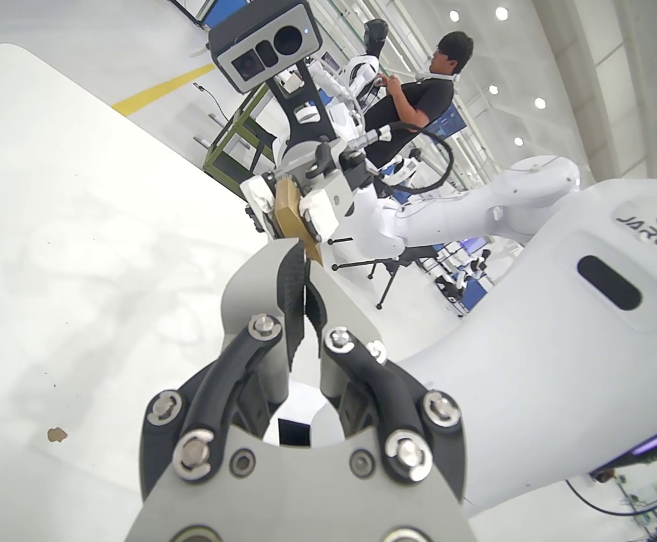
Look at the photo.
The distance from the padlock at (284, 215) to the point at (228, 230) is 481 mm.
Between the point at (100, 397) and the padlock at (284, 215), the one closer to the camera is the padlock at (284, 215).
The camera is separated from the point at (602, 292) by 277 mm.
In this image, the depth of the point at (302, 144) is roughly 223 mm.
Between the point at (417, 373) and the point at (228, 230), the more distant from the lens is the point at (228, 230).
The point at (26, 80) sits 372 mm from the camera.
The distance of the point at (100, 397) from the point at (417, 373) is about 377 mm.
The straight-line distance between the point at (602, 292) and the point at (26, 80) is 822 mm.
